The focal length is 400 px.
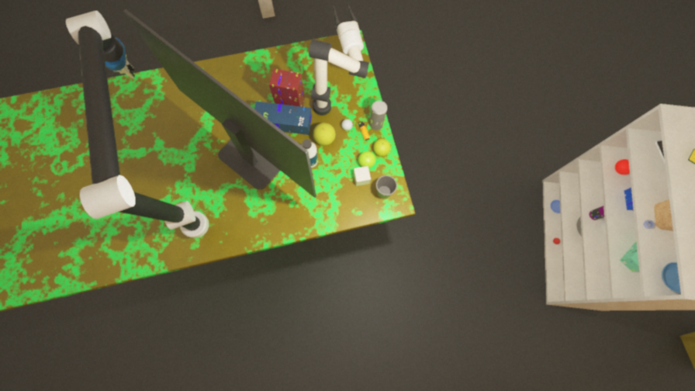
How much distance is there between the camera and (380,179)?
4.514ft

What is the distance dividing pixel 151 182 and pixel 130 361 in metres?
1.246

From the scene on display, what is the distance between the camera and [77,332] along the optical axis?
2162 mm

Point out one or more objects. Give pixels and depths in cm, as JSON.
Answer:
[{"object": "cube", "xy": [361, 176], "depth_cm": 139.9}, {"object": "can", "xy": [378, 115], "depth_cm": 138.6}, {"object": "box", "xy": [286, 116], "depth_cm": 143.6}]

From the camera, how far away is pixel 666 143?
59.84 inches

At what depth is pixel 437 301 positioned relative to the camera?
7.386 ft

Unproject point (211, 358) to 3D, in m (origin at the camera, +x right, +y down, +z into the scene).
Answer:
(-0.727, 0.868, 2.142)

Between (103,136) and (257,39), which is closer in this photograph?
(103,136)

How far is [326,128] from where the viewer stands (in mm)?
1421

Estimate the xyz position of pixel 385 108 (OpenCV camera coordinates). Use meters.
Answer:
(0.130, -0.301, 1.381)

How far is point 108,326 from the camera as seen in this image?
7.134 feet

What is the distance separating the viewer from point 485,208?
7.909ft

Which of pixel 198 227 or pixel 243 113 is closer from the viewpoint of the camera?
pixel 243 113

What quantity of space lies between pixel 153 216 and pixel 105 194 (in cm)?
24.0

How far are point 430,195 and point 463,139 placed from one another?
441 millimetres

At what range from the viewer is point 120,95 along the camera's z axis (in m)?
1.521

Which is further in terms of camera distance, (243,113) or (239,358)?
(239,358)

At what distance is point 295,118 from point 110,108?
0.635 meters
